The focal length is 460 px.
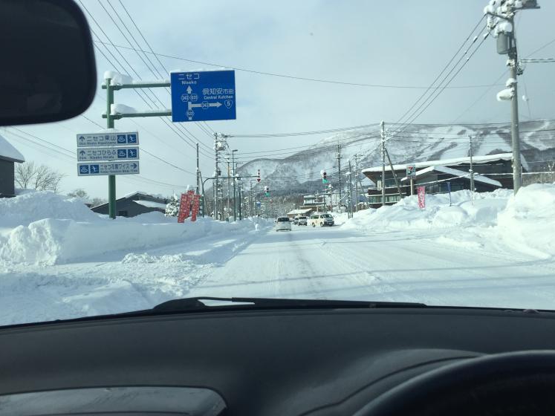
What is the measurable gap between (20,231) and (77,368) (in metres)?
15.1

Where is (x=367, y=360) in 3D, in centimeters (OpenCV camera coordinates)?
(43, 72, 216)

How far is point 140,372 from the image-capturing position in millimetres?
2278

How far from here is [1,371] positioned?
244 cm

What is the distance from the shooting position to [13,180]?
97.1 ft

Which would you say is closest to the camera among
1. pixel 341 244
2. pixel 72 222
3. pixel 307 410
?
pixel 307 410

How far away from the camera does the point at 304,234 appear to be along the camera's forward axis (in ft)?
108

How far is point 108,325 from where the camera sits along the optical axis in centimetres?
310

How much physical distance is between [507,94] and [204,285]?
15.3m

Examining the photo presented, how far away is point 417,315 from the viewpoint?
10.0 feet

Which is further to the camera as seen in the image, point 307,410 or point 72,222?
point 72,222

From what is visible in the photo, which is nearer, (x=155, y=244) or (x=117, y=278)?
(x=117, y=278)

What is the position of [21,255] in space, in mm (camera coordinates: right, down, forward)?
(-8390, 1545, 15083)

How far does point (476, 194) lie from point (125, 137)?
151 feet

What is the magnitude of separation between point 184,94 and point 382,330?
16.4 m

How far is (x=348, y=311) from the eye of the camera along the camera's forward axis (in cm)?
319

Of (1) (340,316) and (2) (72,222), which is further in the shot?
(2) (72,222)

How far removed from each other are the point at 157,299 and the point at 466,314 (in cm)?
660

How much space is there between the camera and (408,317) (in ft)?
9.89

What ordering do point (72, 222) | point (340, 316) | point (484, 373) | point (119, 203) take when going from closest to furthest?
point (484, 373) < point (340, 316) < point (72, 222) < point (119, 203)

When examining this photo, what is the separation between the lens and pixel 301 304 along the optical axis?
3569 mm

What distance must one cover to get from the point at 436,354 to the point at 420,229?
2948 centimetres

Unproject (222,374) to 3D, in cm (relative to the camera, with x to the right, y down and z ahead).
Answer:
(-26, 80, 220)
